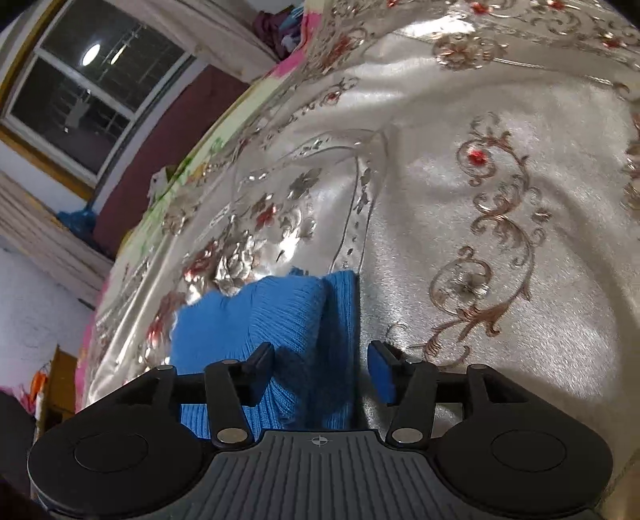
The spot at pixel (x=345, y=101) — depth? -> ~35.6 cm
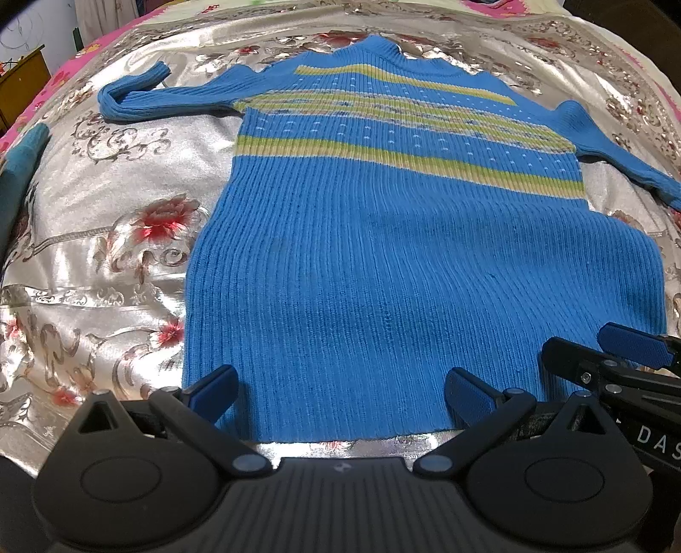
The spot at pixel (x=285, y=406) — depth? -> ~15.3 cm
